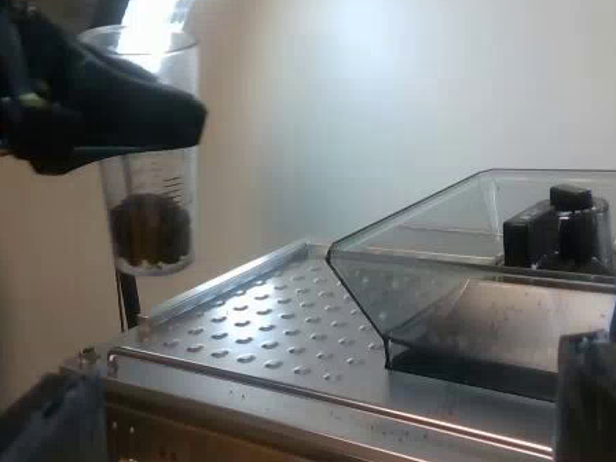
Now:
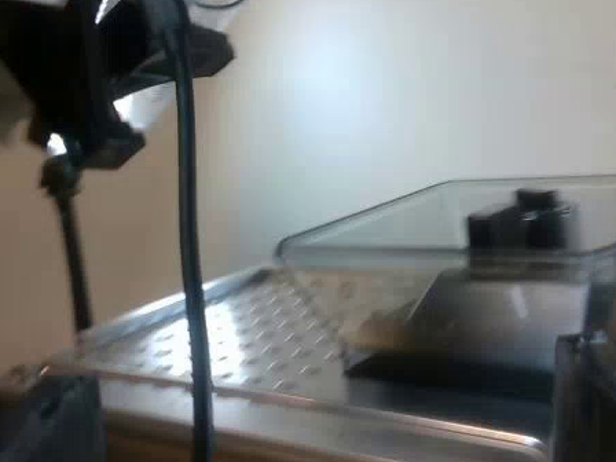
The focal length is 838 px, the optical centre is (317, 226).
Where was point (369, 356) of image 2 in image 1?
[409, 349]
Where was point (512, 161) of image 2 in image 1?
[549, 113]
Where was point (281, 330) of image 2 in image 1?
[326, 314]
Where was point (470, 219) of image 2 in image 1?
[506, 225]
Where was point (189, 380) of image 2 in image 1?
[242, 368]
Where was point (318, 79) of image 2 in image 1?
[354, 28]
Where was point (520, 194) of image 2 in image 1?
[556, 193]
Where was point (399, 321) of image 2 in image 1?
[437, 322]
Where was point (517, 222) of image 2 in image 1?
[552, 223]
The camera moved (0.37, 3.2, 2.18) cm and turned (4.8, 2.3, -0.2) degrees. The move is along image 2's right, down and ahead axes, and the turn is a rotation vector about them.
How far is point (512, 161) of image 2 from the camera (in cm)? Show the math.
In image 1: (549, 113)
Lens distortion: small
Without the rotation = (549, 113) rotated by (-4.8, -2.3, 0.2) degrees = (512, 185)
Shift in y = 185 - 161 = 24 px
Pixels from centre = 185 - 226 = -41 px
Depth = (focal length * move down - pixels from centre * move ahead) / shift = (838 * 3.2 - (-41) * 2.18) / 24 = (2681.6 - (-89.38)) / 24 = 2770.98 / 24 = 115.5 cm
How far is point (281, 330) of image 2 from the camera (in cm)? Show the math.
In image 1: (326, 314)
Lens distortion: small
Without the rotation = (326, 314) rotated by (-4.8, -2.3, 0.2) degrees = (292, 386)
Shift in y = 386 - 330 = 56 px
Pixels from centre = 386 - 226 = 160 px
Depth = (focal length * move down - pixels from centre * move ahead) / shift = (838 * 3.2 - 160 * 2.18) / 56 = (2681.6 - 348.8) / 56 = 2332.8 / 56 = 41.7 cm
